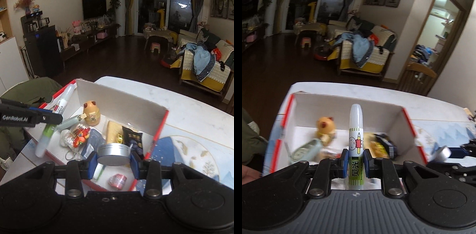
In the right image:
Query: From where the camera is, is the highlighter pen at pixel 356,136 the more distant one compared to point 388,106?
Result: no
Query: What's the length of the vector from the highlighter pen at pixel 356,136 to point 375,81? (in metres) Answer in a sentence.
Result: A straight line from the highlighter pen at pixel 356,136 to point 375,81 would be 2.131 m long.
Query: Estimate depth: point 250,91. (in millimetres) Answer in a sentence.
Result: The z-distance from the camera to point 250,91 is 1313 mm.
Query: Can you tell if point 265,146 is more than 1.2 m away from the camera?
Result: no
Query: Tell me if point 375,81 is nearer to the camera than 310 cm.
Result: yes
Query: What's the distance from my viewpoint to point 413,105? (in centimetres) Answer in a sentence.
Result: The camera sees point 413,105 at a depth of 59.2 cm.
